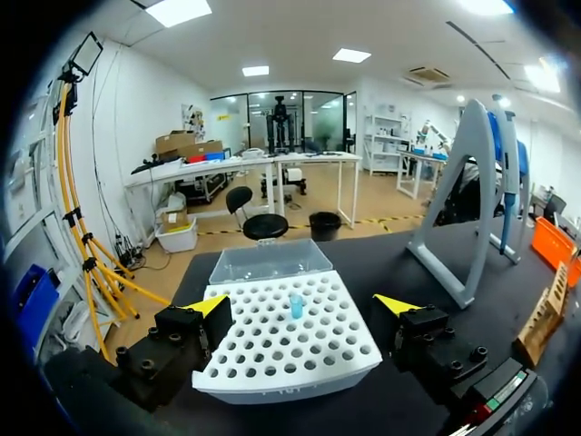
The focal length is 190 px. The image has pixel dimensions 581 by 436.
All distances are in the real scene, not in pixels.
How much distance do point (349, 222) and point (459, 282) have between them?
1.862m

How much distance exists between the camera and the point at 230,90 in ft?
14.070

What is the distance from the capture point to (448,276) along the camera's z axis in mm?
227

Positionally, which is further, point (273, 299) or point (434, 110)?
point (434, 110)

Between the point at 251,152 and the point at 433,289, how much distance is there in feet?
5.242

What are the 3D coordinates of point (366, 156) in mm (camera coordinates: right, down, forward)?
(1634, -1752, 4354)

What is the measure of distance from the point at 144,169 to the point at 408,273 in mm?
2070

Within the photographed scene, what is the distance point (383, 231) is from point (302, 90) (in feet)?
16.096

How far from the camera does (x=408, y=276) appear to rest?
258 mm

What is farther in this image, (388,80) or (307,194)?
(388,80)

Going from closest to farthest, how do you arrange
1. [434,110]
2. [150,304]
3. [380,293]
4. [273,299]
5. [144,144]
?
1. [273,299]
2. [380,293]
3. [150,304]
4. [144,144]
5. [434,110]

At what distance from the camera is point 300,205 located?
259.2cm

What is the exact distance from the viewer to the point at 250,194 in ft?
4.500

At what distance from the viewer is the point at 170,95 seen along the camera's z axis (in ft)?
7.240

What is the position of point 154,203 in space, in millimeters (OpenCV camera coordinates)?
(-2029, -330, 2120)

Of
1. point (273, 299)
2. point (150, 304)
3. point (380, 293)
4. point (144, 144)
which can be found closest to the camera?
point (273, 299)

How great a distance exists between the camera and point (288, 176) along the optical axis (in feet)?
9.782

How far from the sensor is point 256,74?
3395 millimetres

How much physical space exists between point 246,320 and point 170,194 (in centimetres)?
297.0

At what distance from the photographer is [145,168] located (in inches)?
53.15

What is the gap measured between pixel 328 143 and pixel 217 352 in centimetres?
611.6

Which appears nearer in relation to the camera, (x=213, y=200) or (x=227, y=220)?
(x=227, y=220)

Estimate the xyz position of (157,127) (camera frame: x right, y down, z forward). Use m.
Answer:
(-2.206, -1.546, 2.069)
